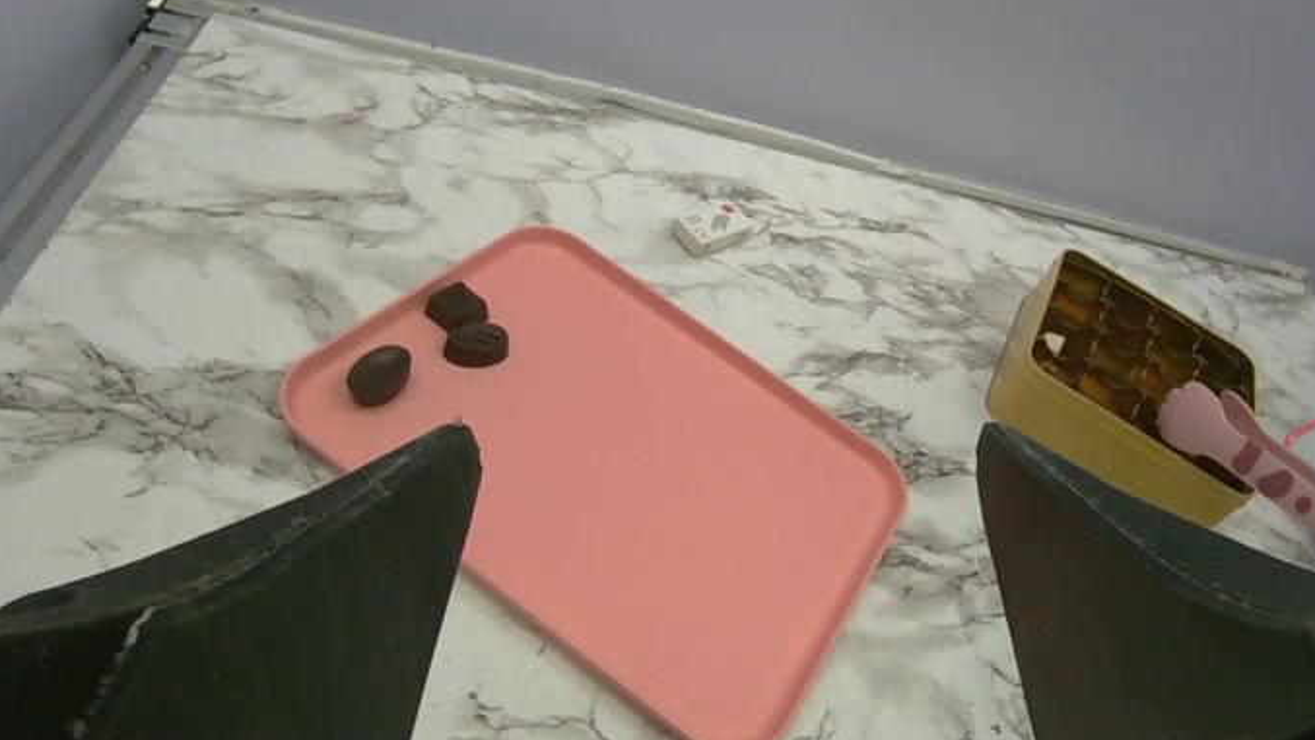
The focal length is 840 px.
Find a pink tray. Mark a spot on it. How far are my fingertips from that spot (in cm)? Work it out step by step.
Where the fingertips would meet: at (724, 443), depth ≈ 14.9 cm
Pink tray: at (692, 509), depth ≈ 46.6 cm
Forward = object depth - fingertip depth = 46.6 - 14.9 = 31.7 cm
Right of the fingertips ≈ -3.3 cm
Down from the fingertips ≈ 7.7 cm
Straight-line distance = sqrt(forward^2 + right^2 + down^2) = sqrt(31.7^2 + (-3.3)^2 + 7.7^2) = 32.8 cm
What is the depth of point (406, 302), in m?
0.48
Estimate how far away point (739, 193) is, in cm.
68.6
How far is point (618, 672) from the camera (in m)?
0.38
